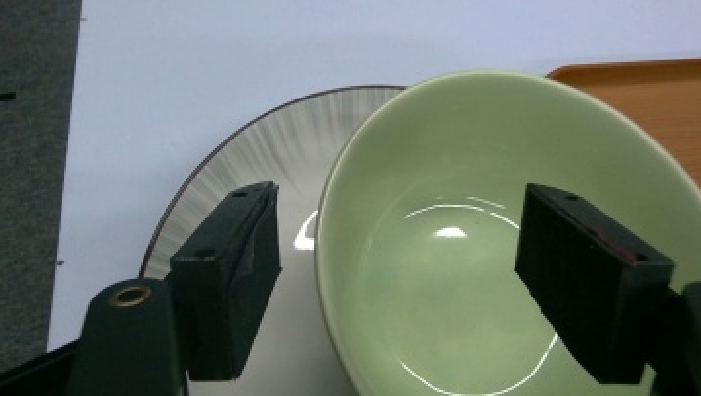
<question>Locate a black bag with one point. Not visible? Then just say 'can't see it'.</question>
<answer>can't see it</answer>
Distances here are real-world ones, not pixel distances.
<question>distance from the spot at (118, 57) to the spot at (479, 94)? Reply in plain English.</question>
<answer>My estimate is 16.9 centimeters.</answer>
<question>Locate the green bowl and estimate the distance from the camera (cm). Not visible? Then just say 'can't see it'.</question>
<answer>(493, 281), 17.4 centimeters</answer>
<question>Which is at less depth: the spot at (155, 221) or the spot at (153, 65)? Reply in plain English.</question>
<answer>That would be the spot at (155, 221).</answer>
